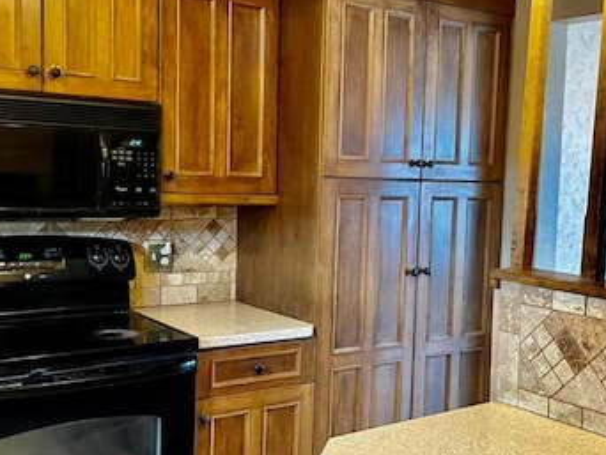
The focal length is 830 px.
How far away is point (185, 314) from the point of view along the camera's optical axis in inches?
124

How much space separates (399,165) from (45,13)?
1.31 meters

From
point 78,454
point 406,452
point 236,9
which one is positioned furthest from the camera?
point 236,9

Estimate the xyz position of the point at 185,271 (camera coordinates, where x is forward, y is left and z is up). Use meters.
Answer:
(3.34, 0.46, -0.18)

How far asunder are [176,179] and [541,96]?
1.44 meters

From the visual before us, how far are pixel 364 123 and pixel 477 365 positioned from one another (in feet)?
3.83

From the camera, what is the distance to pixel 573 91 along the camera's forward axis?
3649 mm

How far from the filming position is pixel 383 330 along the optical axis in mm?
3158

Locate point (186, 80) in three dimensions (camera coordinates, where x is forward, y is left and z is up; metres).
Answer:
(2.94, 0.40, 0.51)

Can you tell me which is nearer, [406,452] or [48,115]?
[406,452]

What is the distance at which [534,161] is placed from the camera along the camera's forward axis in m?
1.91

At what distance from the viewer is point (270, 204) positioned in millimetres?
3176

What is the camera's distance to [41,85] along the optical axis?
2.69m

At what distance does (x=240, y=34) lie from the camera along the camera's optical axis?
9.96ft

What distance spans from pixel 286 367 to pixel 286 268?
39 cm

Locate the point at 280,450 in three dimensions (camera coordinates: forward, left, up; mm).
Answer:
(2969, 75, -795)

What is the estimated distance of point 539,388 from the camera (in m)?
1.88

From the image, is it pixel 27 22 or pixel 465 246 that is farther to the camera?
pixel 465 246

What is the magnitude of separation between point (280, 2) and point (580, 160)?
146cm

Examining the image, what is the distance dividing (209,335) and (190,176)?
1.88 ft

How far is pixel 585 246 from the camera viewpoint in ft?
5.95

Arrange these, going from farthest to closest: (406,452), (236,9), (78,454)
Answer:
(236,9), (78,454), (406,452)

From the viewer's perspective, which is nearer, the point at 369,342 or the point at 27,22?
the point at 27,22
